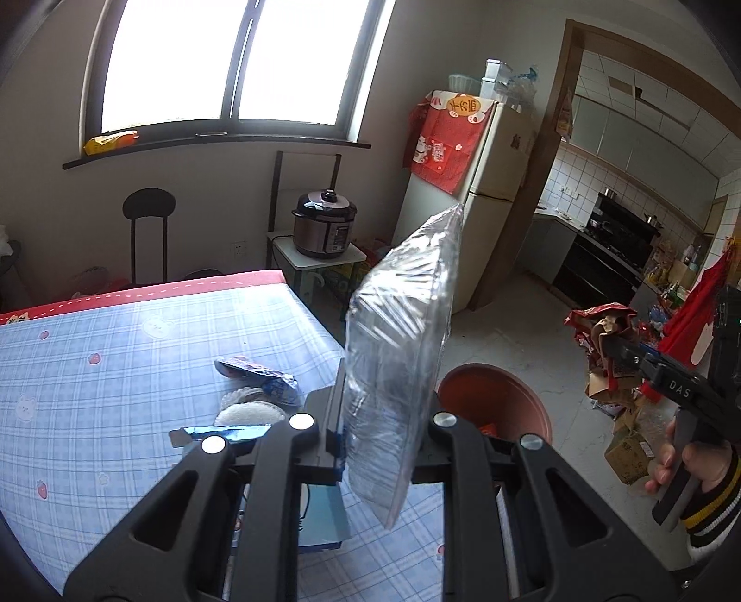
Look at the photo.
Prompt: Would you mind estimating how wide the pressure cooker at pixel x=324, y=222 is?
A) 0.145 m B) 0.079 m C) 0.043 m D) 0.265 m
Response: D)

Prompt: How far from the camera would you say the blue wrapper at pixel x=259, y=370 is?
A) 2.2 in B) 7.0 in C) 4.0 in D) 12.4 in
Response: D)

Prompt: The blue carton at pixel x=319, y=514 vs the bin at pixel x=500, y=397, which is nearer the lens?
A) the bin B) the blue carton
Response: B)

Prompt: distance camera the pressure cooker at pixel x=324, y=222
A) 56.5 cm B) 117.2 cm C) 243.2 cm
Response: B)

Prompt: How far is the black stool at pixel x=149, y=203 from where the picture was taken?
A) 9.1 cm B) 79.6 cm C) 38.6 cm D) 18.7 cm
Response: B)

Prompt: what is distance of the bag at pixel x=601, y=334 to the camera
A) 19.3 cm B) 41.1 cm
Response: A)

